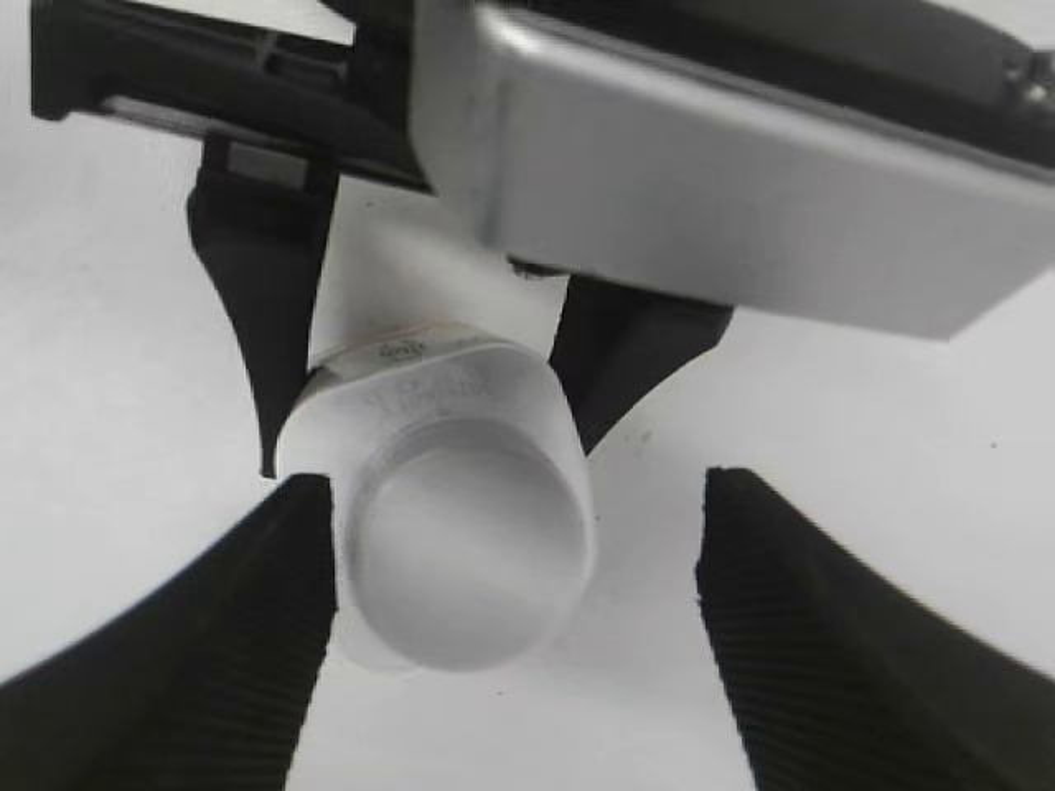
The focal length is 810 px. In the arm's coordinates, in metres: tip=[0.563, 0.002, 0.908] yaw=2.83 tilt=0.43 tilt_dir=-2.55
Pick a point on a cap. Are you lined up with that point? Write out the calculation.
Cap: pixel (468, 546)
Going straight down, the gripper lands at: (504, 516)
Offset right in the picture ≈ -0.006 m
Offset up in the picture ≈ -0.004 m
Picture right, in the arm's axes = (cos(yaw), sin(yaw)) = (cos(2.83), sin(2.83)) = (-0.952, 0.307)
Picture up, in the arm's axes = (-sin(yaw), cos(yaw)) = (-0.307, -0.952)
Move = offset right * picture right + offset up * picture up = -0.006 * (-0.952, 0.307) + (-0.004) * (-0.307, -0.952) = (0.007, 0.002) m
Target = tip + move = (0.563, 0.002) + (0.007, 0.002) = (0.570, 0.004) m
Distance to move = sqrt(0.007^2 + 0.002^2) = 0.007 m
Lined up (within 0.02 m)? 0.007 < 0.02, so yes
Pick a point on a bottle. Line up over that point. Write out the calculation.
Bottle: pixel (422, 396)
Going straight down, the gripper lands at: (504, 516)
Offset right in the picture ≈ -0.009 m
Offset up in the picture ≈ 0.017 m
Picture right, in the arm's axes = (cos(yaw), sin(yaw)) = (cos(2.83), sin(2.83)) = (-0.952, 0.307)
Picture up, in the arm's axes = (-sin(yaw), cos(yaw)) = (-0.307, -0.952)
Move = offset right * picture right + offset up * picture up = -0.009 * (-0.952, 0.307) + 0.017 * (-0.307, -0.952) = (0.003, -0.019) m
Target = tip + move = (0.563, 0.002) + (0.003, -0.019) = (0.566, -0.017) m
Distance to move = sqrt(0.003^2 + (-0.019)^2) = 0.019 m
Lined up to begin with (within 0.02 m)? 0.019 < 0.02, so yes
